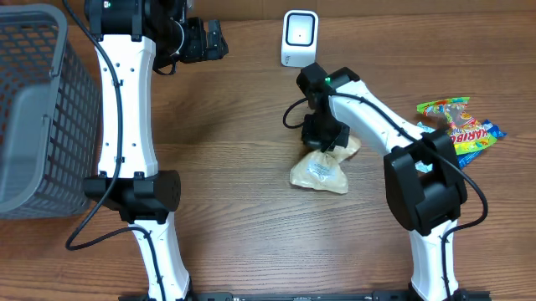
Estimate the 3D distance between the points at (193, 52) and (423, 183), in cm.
41.3
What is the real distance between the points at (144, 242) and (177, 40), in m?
0.318
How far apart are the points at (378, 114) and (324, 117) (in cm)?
17.2
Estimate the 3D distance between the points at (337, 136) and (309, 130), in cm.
6.3
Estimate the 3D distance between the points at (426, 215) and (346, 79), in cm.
26.4
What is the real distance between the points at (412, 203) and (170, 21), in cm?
44.1
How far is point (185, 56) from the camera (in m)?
0.639
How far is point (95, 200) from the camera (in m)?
0.501
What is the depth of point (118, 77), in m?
0.472
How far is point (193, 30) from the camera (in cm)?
63.3
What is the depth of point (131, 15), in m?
0.464
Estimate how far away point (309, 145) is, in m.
0.838
